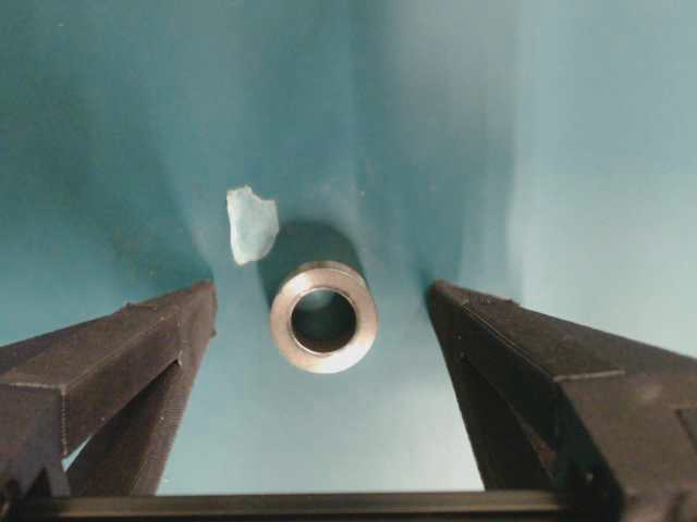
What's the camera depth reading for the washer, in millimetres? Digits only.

167

